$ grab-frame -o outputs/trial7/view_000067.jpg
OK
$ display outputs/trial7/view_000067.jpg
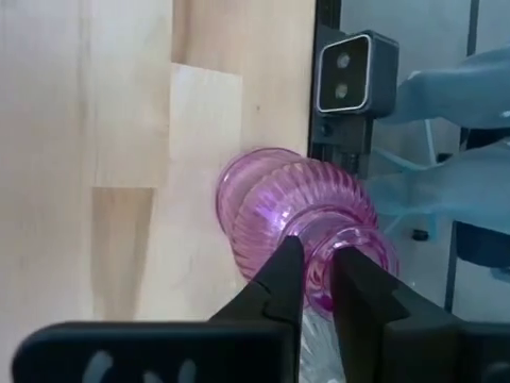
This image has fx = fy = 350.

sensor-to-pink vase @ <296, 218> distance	12 cm
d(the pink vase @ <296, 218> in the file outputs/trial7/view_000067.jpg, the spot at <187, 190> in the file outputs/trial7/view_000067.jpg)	10 cm
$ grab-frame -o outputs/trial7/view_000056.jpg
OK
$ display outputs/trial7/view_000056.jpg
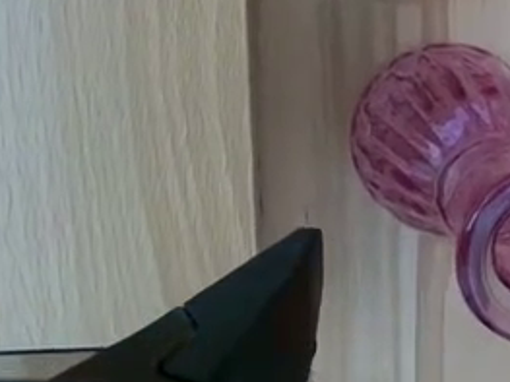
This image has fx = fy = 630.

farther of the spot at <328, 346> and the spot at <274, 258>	The spot at <328, 346>
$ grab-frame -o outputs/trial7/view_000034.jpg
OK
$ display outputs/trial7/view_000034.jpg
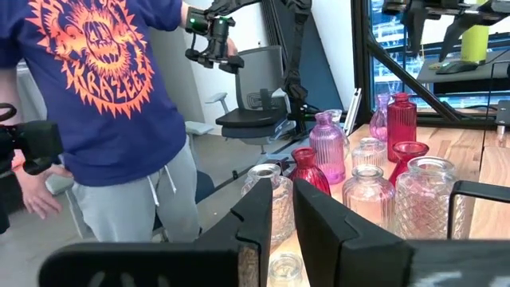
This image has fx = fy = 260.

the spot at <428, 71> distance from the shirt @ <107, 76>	116 cm
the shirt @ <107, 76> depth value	57 cm
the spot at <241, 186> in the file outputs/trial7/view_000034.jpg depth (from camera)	235 cm
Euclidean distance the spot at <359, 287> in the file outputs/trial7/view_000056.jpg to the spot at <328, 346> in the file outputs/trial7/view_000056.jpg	3 cm
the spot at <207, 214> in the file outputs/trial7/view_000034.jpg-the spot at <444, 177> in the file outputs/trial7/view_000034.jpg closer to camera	The spot at <444, 177> in the file outputs/trial7/view_000034.jpg
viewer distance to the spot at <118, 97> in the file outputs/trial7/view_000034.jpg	59 cm
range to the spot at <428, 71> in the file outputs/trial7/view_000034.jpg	107 cm
